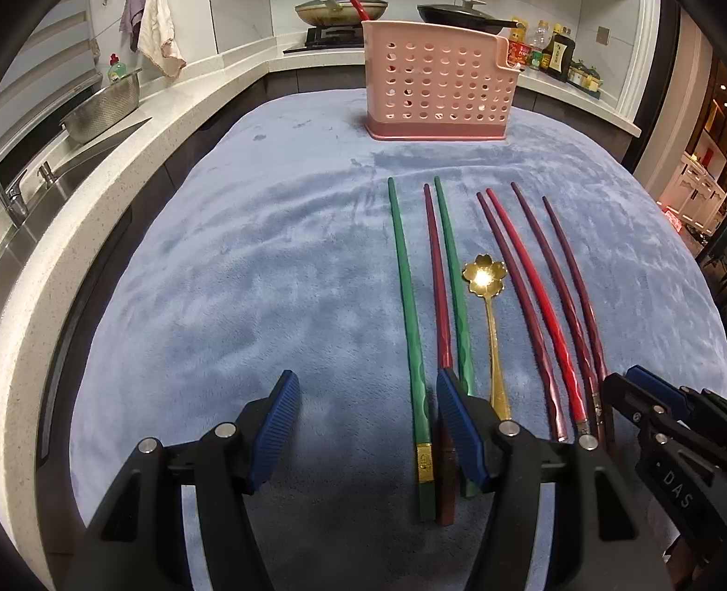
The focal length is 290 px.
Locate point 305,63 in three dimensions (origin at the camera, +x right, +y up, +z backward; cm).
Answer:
(-15.7, 62.4, -57.1)

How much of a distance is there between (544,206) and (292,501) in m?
0.297

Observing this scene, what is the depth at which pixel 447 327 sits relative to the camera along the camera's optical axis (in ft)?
0.506

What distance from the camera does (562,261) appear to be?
7.29 inches

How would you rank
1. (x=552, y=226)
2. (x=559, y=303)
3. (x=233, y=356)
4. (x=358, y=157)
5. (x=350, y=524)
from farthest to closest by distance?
(x=358, y=157), (x=552, y=226), (x=559, y=303), (x=233, y=356), (x=350, y=524)

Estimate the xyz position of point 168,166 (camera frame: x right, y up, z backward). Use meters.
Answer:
(-0.282, 0.186, -0.310)

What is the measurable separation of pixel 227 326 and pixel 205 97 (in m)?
0.454

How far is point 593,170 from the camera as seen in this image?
0.278 meters

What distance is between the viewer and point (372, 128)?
0.296 m

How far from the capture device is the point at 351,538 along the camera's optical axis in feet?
0.316

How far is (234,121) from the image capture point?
46.6cm

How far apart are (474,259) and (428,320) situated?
61mm

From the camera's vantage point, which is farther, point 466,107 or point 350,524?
point 466,107

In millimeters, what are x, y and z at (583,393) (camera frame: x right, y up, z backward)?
(135, -60, -129)

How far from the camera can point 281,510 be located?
4.09 inches

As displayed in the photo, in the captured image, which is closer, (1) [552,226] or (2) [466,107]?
(1) [552,226]

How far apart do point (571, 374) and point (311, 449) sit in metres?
0.152

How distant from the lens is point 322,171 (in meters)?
0.246

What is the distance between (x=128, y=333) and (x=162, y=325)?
35 millimetres

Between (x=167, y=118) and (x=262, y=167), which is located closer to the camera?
(x=262, y=167)

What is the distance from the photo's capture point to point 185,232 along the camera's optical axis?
209 millimetres

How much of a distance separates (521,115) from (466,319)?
476mm

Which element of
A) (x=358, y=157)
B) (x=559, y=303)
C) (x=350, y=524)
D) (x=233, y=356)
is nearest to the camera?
(x=350, y=524)
